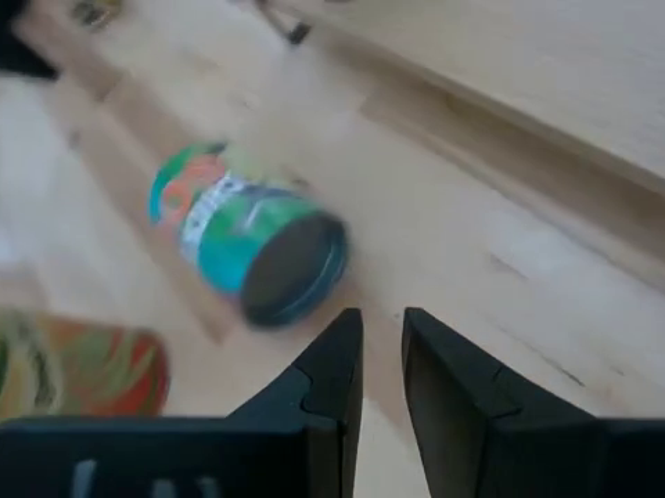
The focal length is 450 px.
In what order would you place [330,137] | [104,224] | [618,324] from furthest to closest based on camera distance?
[104,224] → [330,137] → [618,324]

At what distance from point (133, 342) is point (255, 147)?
138mm

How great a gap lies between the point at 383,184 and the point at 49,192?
316 mm

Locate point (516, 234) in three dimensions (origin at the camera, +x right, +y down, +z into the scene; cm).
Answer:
(8.0, -0.6, 19.7)

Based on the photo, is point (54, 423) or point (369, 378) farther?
point (369, 378)

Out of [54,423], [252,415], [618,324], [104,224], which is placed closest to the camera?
[54,423]

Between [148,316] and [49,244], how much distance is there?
14.7 cm

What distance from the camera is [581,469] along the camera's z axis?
1.54 inches

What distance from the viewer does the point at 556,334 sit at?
0.582ft

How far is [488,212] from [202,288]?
0.170 metres

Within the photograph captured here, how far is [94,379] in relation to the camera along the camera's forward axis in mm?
227

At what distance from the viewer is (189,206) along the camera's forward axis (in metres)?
0.203

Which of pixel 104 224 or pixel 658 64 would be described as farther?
pixel 104 224

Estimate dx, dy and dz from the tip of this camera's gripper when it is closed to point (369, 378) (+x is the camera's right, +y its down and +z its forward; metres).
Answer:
(0.004, 0.040, 0.101)

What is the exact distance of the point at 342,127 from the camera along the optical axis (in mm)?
261

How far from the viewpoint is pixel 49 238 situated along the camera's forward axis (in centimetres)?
37.4

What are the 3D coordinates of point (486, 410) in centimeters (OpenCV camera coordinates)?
(2.1, 2.2, 6.1)

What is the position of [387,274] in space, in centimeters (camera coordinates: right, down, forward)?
(2.7, 1.2, 22.1)

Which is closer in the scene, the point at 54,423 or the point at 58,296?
the point at 54,423

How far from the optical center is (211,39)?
13.68 inches

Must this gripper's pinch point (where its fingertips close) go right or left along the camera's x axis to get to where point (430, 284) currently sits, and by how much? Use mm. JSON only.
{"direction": "right", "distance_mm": 33}

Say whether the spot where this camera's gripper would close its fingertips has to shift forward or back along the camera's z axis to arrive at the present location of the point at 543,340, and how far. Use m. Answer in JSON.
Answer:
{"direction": "forward", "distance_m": 0.070}

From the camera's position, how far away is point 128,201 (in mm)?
337

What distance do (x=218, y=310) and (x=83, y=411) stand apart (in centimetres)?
8.3

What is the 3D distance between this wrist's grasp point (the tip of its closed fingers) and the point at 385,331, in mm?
106

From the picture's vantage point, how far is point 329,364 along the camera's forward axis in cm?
7.6

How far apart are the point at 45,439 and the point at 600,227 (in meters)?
0.198
